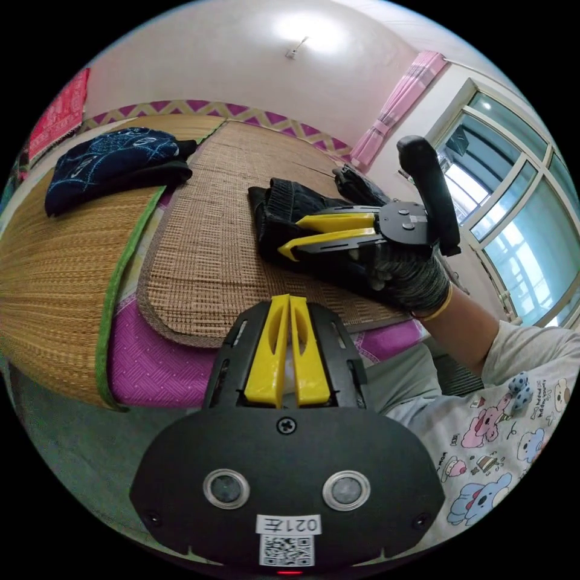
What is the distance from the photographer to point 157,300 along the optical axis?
0.538 feet

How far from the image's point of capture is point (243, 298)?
0.219m

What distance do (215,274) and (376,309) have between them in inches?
11.81

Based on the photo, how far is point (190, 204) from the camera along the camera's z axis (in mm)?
265

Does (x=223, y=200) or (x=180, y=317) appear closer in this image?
(x=180, y=317)

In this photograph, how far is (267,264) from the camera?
0.267 metres

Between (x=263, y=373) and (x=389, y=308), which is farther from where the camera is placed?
(x=389, y=308)

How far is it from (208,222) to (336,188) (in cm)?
61.3

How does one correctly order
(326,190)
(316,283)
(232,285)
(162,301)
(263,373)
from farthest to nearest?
(326,190)
(316,283)
(232,285)
(162,301)
(263,373)

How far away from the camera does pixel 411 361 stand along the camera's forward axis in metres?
0.505

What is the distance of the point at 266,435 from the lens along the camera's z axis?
1.69 inches

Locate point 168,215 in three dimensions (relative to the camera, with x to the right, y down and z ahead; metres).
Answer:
(-0.217, -0.134, 0.229)

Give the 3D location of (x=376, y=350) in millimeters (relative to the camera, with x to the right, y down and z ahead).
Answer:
(151, 102, 277)

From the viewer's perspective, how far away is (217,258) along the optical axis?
234 mm

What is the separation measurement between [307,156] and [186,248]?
1.067m

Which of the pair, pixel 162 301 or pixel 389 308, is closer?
pixel 162 301

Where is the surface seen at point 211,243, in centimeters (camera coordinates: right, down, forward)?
(-12.8, -7.8, 24.2)

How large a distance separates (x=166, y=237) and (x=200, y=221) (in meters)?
0.069

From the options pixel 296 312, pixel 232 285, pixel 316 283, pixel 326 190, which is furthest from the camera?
pixel 326 190

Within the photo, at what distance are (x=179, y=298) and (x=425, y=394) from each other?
0.668 meters

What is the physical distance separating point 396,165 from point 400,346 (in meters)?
1.921

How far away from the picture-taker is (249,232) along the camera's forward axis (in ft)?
0.945

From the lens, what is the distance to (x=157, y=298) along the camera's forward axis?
0.543 ft
